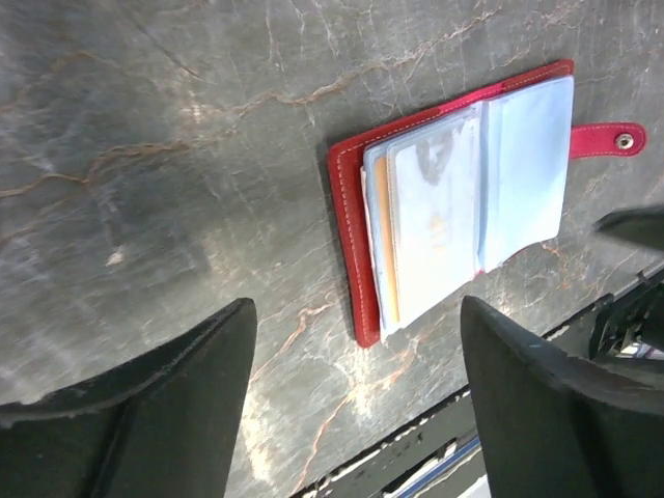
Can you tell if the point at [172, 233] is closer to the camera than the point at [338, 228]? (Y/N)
Y

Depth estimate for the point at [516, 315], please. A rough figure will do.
about 31 cm

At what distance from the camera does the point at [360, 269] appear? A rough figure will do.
about 19 cm

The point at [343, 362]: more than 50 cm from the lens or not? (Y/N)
N

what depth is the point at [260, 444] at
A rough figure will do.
about 21 cm

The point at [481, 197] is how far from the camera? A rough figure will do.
about 22 cm

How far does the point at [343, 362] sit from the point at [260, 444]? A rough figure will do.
about 5 cm

